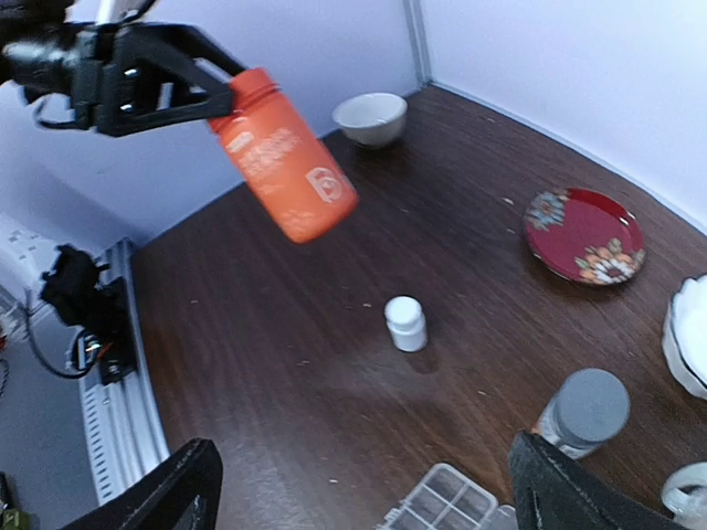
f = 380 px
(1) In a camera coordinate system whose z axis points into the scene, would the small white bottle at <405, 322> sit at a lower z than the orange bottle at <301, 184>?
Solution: No
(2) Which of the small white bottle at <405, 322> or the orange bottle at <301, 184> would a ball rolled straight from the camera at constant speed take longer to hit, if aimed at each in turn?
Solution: The small white bottle
